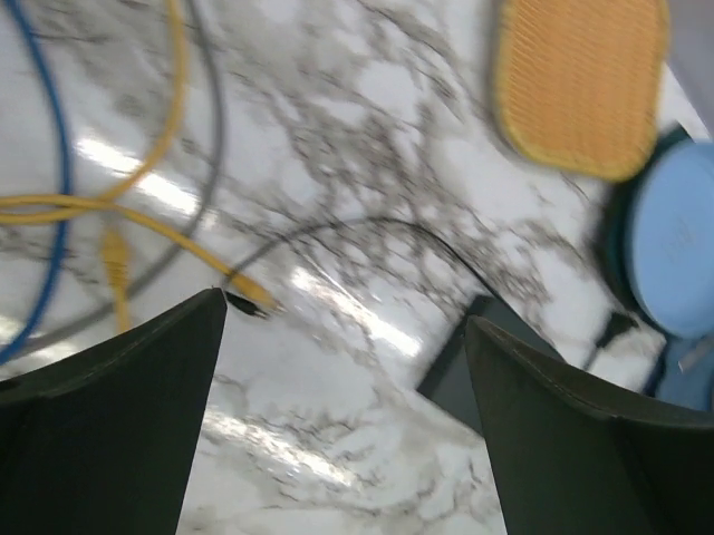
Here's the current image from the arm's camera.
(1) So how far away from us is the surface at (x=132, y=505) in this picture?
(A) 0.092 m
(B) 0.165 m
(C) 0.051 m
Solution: A
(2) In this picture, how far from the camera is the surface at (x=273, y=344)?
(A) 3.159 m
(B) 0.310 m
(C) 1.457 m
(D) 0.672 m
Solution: B
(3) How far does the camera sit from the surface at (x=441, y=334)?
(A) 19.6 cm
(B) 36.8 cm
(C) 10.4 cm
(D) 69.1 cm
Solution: B
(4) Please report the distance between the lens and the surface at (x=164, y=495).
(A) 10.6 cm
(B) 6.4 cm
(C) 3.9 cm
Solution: A
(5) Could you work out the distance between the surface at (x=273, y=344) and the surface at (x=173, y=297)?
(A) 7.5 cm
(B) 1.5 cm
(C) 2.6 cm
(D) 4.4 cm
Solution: A
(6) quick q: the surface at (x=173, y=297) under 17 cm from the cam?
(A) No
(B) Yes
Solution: A
